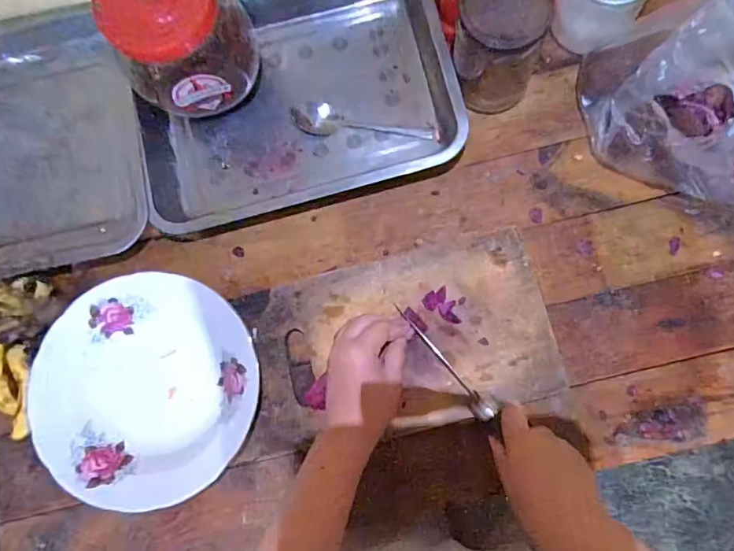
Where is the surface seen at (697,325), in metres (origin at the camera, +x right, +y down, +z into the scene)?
(0.345, 0.052, 0.479)

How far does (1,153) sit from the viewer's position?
2.019ft

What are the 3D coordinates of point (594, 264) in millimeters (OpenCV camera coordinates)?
(244, -11, 501)

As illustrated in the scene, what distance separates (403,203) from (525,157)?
5.68 inches

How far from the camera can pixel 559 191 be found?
514 mm

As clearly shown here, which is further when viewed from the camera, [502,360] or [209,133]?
[209,133]

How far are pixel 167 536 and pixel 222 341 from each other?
0.203 metres

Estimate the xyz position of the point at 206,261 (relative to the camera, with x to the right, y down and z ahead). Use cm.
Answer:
(-17.4, -1.5, 55.0)

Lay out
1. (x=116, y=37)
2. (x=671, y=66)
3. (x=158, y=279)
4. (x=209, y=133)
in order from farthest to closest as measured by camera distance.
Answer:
(x=209, y=133)
(x=158, y=279)
(x=116, y=37)
(x=671, y=66)

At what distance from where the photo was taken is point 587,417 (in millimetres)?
475

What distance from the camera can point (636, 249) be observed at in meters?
0.495

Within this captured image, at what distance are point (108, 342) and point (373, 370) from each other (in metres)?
0.286

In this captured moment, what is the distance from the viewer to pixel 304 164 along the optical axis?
0.545 m

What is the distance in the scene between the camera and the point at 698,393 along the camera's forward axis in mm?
470

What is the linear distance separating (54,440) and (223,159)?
0.327m

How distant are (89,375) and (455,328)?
1.227 feet

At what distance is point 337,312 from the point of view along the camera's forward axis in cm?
50.9

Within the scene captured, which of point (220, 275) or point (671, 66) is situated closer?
point (671, 66)

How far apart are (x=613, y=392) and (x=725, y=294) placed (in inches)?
6.23

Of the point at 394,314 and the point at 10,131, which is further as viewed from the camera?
the point at 10,131

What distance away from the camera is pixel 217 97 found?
1.709ft

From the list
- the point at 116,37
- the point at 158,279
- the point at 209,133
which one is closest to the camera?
the point at 116,37

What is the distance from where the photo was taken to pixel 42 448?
490mm
